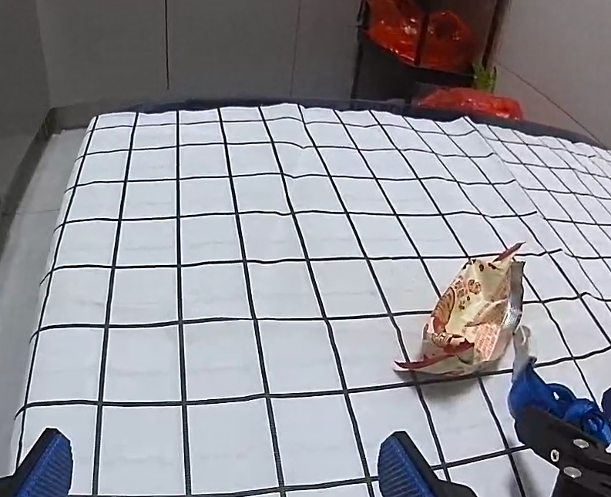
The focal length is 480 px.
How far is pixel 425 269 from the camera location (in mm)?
301

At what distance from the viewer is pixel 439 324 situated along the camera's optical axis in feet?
0.770

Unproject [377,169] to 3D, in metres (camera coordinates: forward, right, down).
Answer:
(0.390, 0.061, -0.067)

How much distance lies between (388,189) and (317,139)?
0.279 ft

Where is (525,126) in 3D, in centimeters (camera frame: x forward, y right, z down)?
(55.3, 28.7, -16.2)

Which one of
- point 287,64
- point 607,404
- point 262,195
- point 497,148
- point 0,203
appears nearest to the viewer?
point 607,404

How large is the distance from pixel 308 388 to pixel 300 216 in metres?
0.135

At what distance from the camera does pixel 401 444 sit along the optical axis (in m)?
0.105

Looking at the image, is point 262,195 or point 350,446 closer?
point 350,446

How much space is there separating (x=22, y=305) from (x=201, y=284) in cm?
67.3

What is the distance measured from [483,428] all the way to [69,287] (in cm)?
23.6

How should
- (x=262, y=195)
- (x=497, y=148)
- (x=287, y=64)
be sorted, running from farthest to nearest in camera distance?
(x=287, y=64) → (x=497, y=148) → (x=262, y=195)

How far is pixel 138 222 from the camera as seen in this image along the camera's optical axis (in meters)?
0.295

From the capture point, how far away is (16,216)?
934 mm

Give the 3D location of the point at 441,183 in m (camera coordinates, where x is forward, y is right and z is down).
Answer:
(0.388, 0.116, -0.057)

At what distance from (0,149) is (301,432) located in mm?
935

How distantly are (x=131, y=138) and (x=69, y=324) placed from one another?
20.9 centimetres

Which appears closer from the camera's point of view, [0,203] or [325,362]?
[325,362]

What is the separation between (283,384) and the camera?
0.218 m

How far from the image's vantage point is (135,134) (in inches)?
15.11

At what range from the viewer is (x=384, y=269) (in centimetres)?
29.4

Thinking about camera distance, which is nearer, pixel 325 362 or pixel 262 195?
pixel 325 362

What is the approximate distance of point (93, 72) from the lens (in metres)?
1.170
